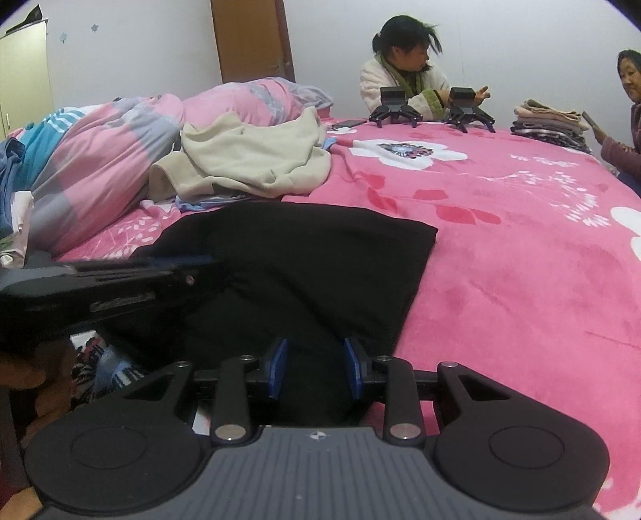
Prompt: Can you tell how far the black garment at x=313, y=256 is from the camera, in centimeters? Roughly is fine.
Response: about 22 centimeters

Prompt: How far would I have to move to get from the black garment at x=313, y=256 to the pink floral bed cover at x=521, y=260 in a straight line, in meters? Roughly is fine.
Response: about 0.17 meters

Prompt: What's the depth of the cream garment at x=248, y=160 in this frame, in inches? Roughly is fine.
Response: about 16 inches

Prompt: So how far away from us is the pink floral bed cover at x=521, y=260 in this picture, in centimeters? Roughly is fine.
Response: about 20 centimeters

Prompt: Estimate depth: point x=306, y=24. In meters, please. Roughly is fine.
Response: about 1.56 meters

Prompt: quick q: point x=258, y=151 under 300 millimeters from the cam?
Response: no

